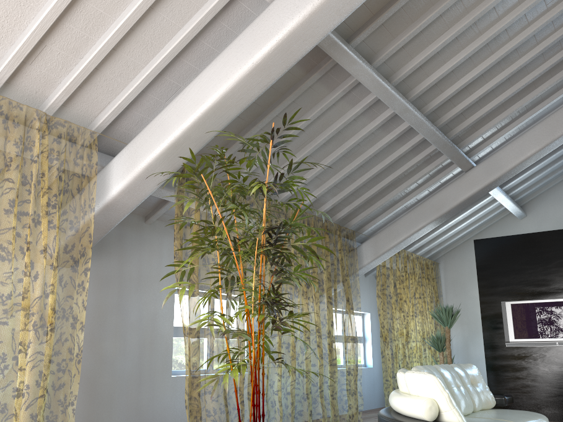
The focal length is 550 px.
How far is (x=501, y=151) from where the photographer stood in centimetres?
698

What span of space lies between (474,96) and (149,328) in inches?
170

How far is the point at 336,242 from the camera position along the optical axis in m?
11.6

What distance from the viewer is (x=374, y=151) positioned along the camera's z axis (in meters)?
6.28

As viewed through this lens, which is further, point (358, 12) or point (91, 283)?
point (91, 283)

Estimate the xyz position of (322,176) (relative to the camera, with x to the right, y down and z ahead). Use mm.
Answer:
(483, -401, 6422)

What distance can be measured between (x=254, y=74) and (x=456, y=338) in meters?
7.81

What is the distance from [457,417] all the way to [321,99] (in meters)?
3.14

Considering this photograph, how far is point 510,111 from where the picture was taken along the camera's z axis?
6.78 m

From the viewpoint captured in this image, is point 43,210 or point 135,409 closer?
point 135,409

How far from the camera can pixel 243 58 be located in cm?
374

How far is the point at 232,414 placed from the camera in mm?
8795

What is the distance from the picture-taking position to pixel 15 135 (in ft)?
30.5

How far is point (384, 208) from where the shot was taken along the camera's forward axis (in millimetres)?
7806

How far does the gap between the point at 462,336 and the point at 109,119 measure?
7.90 metres

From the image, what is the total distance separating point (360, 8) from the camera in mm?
4453

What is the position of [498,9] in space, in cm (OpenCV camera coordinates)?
(201, -187, 515)

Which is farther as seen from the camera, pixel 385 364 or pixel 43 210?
pixel 385 364

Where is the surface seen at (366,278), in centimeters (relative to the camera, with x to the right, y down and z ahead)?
(151, 121, 980)

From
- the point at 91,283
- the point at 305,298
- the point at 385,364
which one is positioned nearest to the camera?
the point at 91,283

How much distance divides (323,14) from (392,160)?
10.8ft

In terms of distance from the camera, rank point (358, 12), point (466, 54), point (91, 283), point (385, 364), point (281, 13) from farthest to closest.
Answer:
1. point (385, 364)
2. point (466, 54)
3. point (91, 283)
4. point (358, 12)
5. point (281, 13)

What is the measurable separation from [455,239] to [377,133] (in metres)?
4.78
